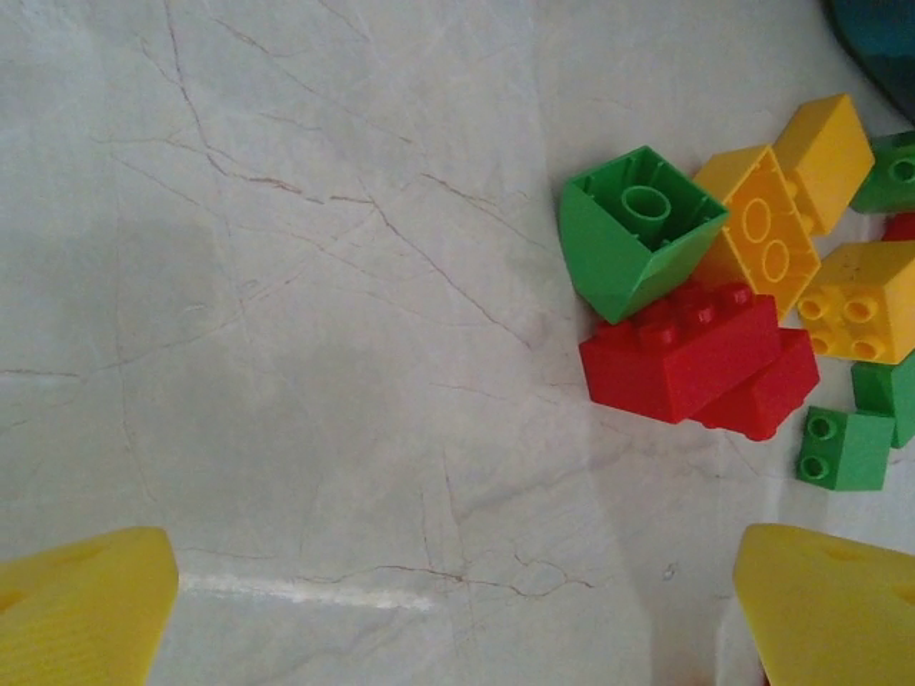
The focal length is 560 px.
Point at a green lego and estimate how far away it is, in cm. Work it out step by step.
Position in the image: (639, 225)
Edges: (573, 283), (681, 175)
Size in the image = √((681 - 573)² + (283 - 175)²) = 153 px
Actual size ≈ 4.1 cm
Distance = focal length × actual size / size in the image = 560 × 4.1 / 153 = 15.0 cm
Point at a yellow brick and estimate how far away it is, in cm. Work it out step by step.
Position in the image: (824, 153)
Edges: (803, 104), (847, 207)
Size in the image = √((847 - 803)² + (207 - 104)²) = 112 px
Actual size ≈ 4.0 cm
Distance = focal length × actual size / size in the image = 560 × 4.0 / 112 = 20.0 cm
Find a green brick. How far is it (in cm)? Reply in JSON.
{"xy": [884, 386], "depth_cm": 23.3}
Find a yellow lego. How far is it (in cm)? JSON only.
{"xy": [764, 249], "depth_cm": 16.9}
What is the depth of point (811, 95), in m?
0.21
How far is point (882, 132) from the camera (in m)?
0.23
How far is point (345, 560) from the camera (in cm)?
13.8
